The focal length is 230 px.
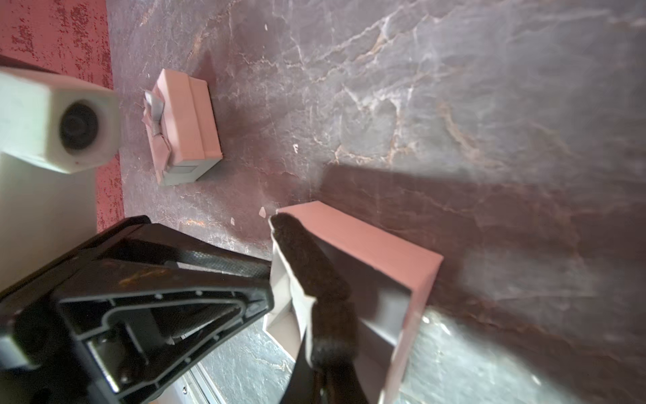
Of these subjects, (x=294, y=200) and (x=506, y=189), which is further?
(x=294, y=200)

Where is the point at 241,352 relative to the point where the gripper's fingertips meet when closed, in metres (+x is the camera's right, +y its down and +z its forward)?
(-0.078, 0.094, 0.132)

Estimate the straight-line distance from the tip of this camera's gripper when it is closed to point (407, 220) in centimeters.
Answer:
5.9

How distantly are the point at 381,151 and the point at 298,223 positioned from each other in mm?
52

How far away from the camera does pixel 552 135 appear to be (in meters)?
0.073

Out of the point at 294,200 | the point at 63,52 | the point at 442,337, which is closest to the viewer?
the point at 442,337

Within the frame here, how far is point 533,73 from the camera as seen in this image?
0.074 m

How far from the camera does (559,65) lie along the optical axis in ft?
0.231

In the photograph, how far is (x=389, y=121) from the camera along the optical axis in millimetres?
106

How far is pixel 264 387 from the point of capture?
0.205 m

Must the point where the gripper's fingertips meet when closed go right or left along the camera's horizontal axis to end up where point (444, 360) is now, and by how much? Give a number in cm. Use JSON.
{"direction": "right", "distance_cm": 5.6}

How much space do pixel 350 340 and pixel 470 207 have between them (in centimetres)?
6.7

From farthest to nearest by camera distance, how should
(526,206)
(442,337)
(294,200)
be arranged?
1. (294,200)
2. (442,337)
3. (526,206)

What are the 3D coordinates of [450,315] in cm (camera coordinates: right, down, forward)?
(5.7, 4.8, 9.9)

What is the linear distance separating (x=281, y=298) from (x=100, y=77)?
66.6 centimetres

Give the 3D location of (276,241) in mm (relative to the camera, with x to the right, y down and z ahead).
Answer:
(-18, 17, 95)

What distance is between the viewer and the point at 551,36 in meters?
0.071

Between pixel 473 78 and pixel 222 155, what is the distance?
0.625ft

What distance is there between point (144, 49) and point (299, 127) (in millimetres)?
326

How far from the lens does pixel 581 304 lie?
0.073 metres

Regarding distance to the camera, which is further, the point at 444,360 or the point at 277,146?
the point at 277,146

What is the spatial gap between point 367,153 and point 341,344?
0.267 feet

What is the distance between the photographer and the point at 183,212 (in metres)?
0.287

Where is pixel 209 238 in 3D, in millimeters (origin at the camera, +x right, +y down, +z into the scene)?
(-119, 42, 246)

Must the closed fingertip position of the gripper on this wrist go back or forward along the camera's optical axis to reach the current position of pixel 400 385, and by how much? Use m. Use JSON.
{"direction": "forward", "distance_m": 0.022}

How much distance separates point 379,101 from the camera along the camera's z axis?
10.9 centimetres

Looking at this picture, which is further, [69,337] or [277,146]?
[277,146]
